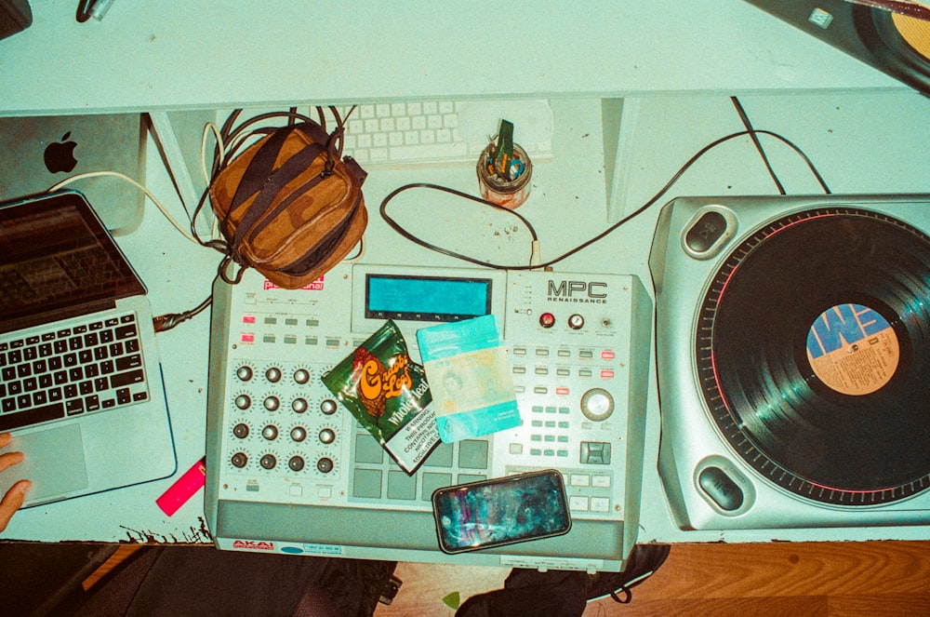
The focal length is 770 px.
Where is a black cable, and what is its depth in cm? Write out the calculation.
Position in the image: (595, 237)
Endpoints: (405, 237), (807, 159)
Apparent size = sqrt((807 - 405)**2 + (237 - 159)**2) = 409 px
Actual size ~ 47.7 cm
Depth = focal length * actual size / apparent size = 770 * 47.7 / 409 = 89.8 cm
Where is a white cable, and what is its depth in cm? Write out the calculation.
Position in the image: (134, 184)
Endpoints: (74, 175), (197, 242)
Apparent size = sqrt((197 - 74)**2 + (242 - 175)**2) = 140 px
Actual size ~ 14.9 cm
Depth = focal length * actual size / apparent size = 770 * 14.9 / 140 = 82.0 cm
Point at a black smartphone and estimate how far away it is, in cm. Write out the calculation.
Position in the image: (501, 510)
Endpoints: (436, 521), (566, 499)
Apparent size = sqrt((566 - 436)**2 + (521 - 499)**2) = 132 px
Actual size ~ 13.3 cm
Depth = focal length * actual size / apparent size = 770 * 13.3 / 132 = 77.6 cm
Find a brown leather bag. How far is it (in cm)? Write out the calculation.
Position in the image: (289, 203)
Endpoints: (237, 281), (334, 110)
Apparent size = sqrt((334 - 237)**2 + (281 - 110)**2) = 197 px
Actual size ~ 19.5 cm
Depth = focal length * actual size / apparent size = 770 * 19.5 / 197 = 76.2 cm
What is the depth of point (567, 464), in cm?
77.5
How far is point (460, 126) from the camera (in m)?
0.892
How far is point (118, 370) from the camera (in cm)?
85.4
